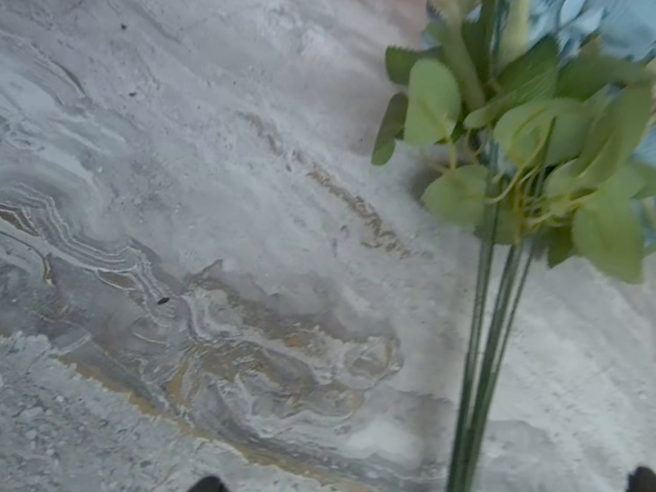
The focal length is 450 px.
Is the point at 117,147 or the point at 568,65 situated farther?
the point at 117,147

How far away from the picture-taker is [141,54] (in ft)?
0.937

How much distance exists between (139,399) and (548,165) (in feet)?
0.659

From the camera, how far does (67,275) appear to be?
8.86 inches

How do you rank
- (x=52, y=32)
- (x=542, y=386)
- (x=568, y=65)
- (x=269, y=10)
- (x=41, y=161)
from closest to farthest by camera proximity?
(x=568, y=65)
(x=542, y=386)
(x=41, y=161)
(x=52, y=32)
(x=269, y=10)

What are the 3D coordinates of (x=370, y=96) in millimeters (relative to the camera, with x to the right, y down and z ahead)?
(30, -92, 293)

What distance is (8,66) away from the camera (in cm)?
27.1

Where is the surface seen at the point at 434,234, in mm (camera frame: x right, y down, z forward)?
(63, -6, 252)

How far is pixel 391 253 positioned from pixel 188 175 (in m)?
0.112

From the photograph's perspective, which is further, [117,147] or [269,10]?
[269,10]

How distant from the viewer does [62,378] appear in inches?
8.12

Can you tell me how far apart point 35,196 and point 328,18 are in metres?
0.202

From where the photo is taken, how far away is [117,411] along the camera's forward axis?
7.96 inches

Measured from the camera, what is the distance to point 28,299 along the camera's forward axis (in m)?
0.219

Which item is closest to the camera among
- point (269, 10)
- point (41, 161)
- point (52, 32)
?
point (41, 161)

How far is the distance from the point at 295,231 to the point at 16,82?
0.157m

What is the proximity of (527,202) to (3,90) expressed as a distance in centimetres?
26.8

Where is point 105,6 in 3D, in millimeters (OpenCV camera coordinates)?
(-126, -133, 299)

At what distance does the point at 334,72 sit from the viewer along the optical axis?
298mm

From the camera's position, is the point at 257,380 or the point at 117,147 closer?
the point at 257,380

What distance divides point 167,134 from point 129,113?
2.2 centimetres

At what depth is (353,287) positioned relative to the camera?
0.234m

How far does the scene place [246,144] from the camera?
26.6 cm
